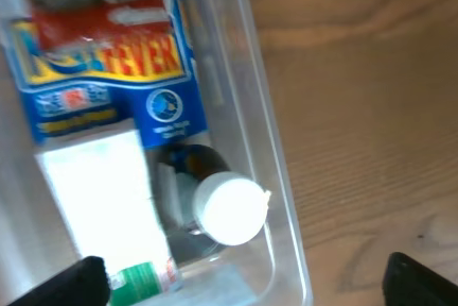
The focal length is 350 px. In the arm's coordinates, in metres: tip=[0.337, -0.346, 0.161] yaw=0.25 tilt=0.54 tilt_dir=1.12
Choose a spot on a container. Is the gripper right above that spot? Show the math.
Container: pixel (243, 300)
Spot straight below the gripper: (163, 197)
Gap right in the image ~ 0.044 m
Gap up in the image ~ -0.063 m
Image right, in the arm's axes = (cos(yaw), sin(yaw)) = (cos(0.25), sin(0.25)) = (0.969, 0.247)
Image up, in the arm's axes = (-sin(yaw), cos(yaw)) = (-0.247, 0.969)
Move = gap right * image right + gap up * image up = 0.044 * (0.969, 0.247) + (-0.063) * (-0.247, 0.969) = (0.058, -0.050) m
Goal = tip + move = (0.337, -0.346) + (0.058, -0.050) = (0.395, -0.396) m
Distance to move = sqrt(0.058**2 + (-0.050)**2) = 0.077 m
Lined up (within 0.02 m)? 0.077 >= 0.02, so no
